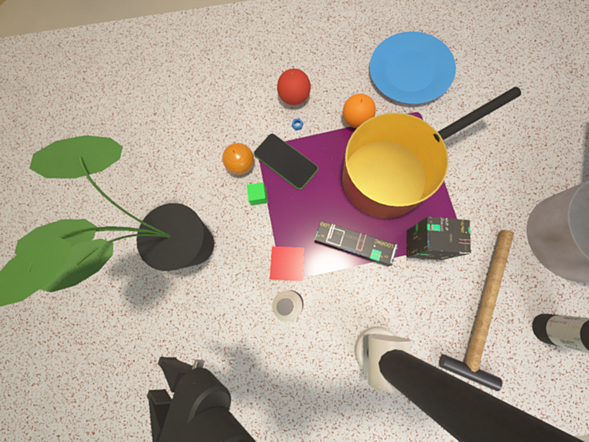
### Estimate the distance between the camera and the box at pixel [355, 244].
~63.6 centimetres

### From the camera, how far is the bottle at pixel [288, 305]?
~53.3 centimetres

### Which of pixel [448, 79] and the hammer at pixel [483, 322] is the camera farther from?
pixel [448, 79]

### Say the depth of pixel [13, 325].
~69.3 centimetres

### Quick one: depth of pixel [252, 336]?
~64.8 centimetres

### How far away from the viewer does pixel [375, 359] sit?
~50.5 centimetres

